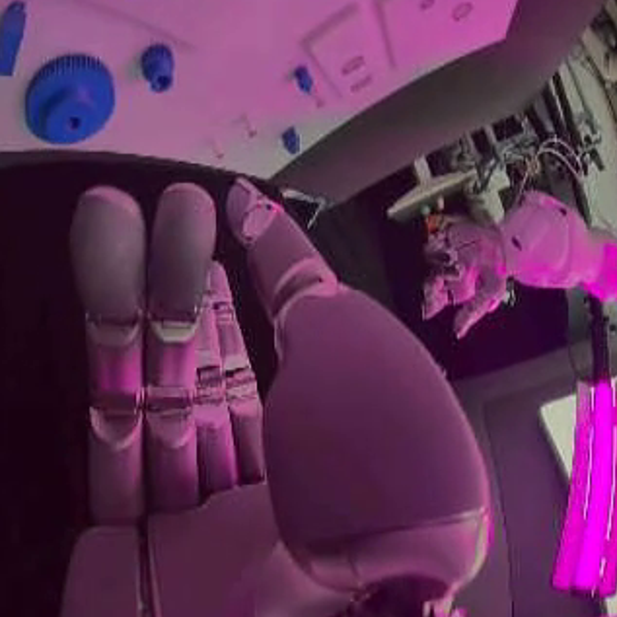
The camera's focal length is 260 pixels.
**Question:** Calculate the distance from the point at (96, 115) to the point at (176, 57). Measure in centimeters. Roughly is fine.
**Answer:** About 6 cm

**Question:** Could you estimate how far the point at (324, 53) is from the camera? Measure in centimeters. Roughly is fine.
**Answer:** About 19 cm

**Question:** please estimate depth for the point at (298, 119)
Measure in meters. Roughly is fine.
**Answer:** About 0.29 m

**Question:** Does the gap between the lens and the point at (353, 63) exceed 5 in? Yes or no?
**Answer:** Yes

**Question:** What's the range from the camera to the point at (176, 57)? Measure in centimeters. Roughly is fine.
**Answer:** About 13 cm

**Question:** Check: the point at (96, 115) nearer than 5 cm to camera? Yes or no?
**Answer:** No

